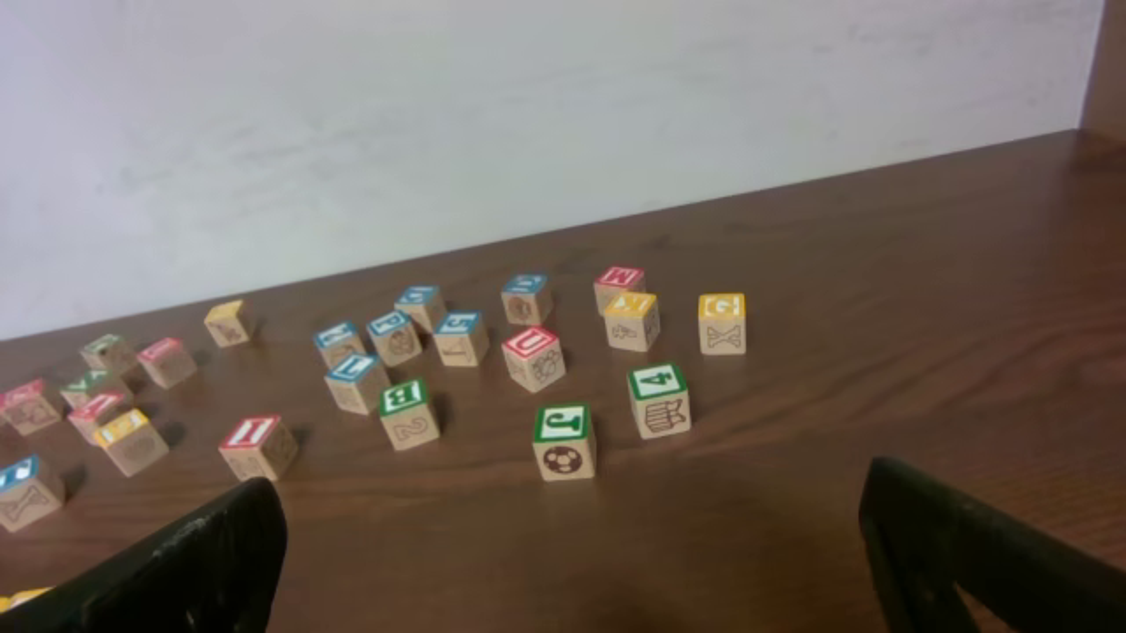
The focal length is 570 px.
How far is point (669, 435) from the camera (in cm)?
33.5
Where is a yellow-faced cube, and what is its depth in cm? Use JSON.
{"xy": [630, 310], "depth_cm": 40.1}
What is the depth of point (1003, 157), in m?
0.569
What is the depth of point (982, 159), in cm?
57.5
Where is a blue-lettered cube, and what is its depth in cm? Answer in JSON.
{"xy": [358, 378], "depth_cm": 39.3}
